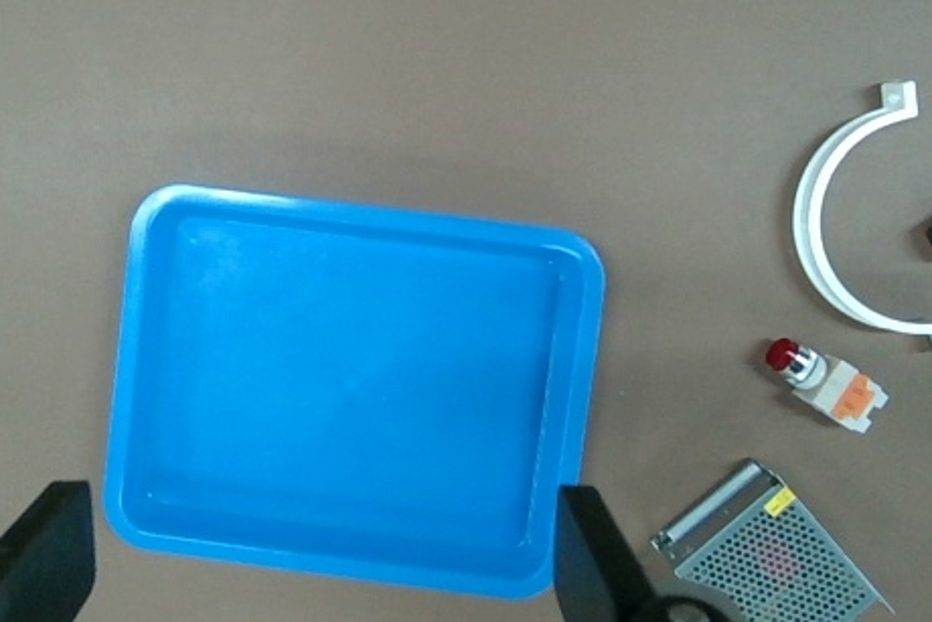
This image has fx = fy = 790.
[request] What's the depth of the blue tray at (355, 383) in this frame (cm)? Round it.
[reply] 58
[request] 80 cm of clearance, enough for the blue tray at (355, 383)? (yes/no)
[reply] yes
